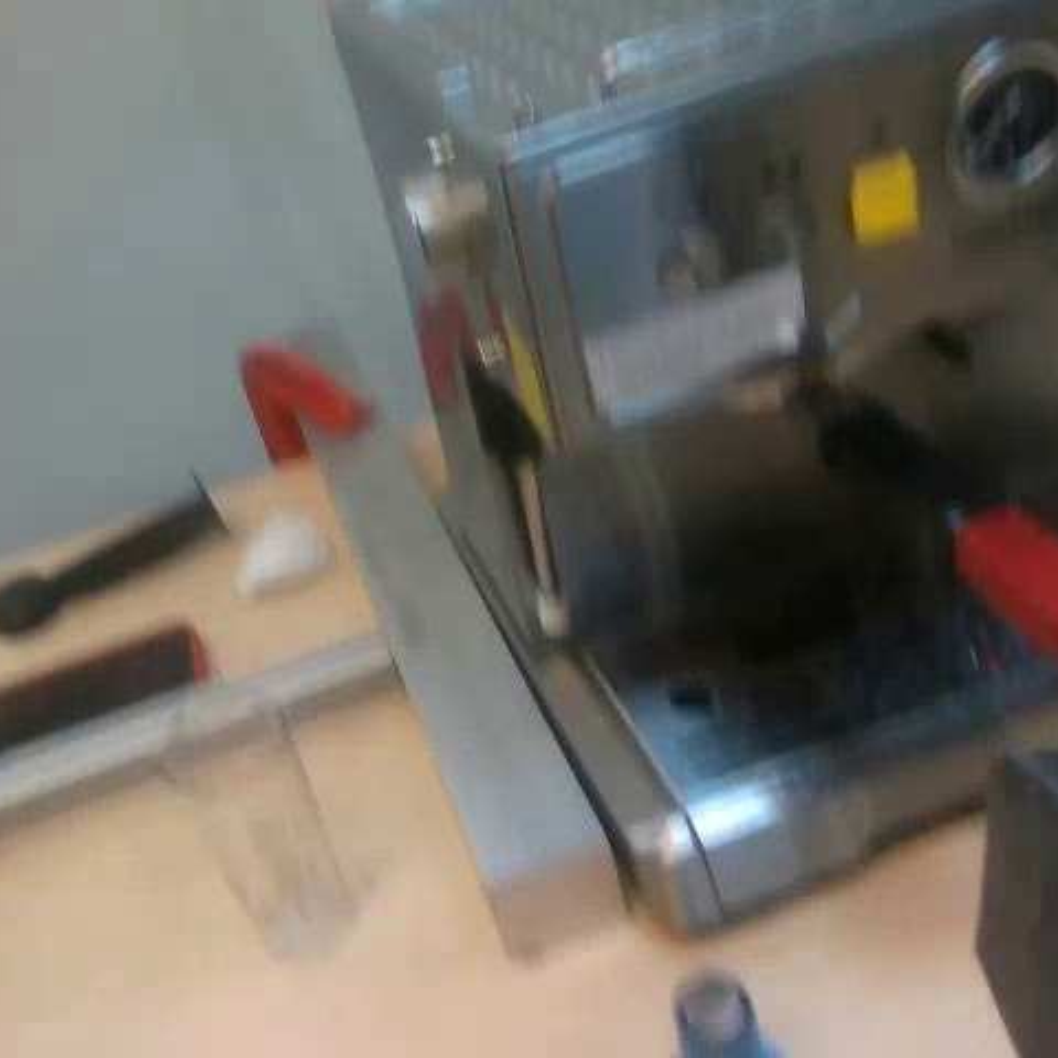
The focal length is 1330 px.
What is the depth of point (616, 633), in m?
0.596
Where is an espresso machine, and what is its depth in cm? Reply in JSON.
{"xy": [735, 333], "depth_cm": 40.6}
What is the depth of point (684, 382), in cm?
41.0
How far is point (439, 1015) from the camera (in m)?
0.526
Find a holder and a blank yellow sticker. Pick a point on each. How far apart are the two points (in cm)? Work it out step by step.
Holder: pixel (1001, 558), depth ≈ 37.5 cm
Blank yellow sticker: pixel (882, 197), depth ≈ 39.1 cm
Offset across the image ≈ 10.9 cm
Depth offset = 39.1 - 37.5 = 1.6 cm
Total distance = √(offset across the image² + depth offset²) = √(10.9² + 1.6²) = 11.0 cm
